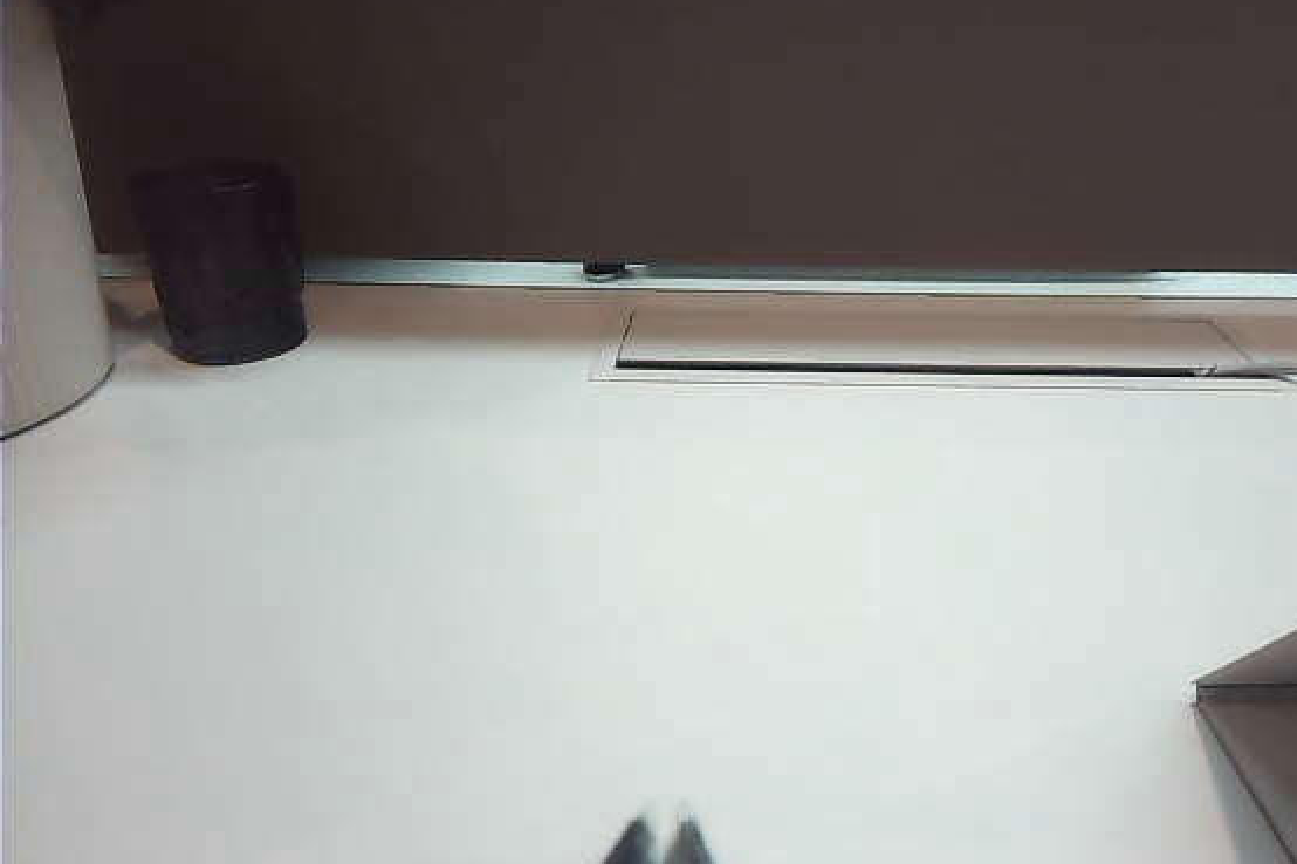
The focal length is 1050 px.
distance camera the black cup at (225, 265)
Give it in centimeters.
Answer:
From the viewpoint of this photo, the black cup at (225, 265) is 59 cm away.
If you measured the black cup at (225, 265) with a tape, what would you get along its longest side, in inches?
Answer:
The real-world length of the black cup at (225, 265) comes to approximately 4 in.
